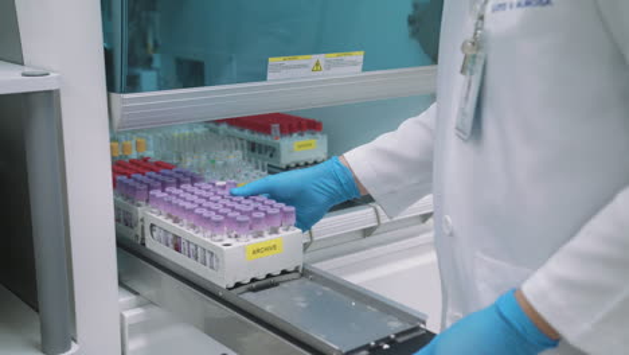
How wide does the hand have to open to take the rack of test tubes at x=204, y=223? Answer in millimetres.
120 mm
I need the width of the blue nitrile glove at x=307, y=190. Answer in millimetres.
84 mm
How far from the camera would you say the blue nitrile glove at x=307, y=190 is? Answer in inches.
59.5 in
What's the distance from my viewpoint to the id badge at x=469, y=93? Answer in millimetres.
1228 mm
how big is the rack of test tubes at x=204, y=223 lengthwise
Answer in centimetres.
26.0 cm
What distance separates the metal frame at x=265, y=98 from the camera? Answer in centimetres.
155.0 cm
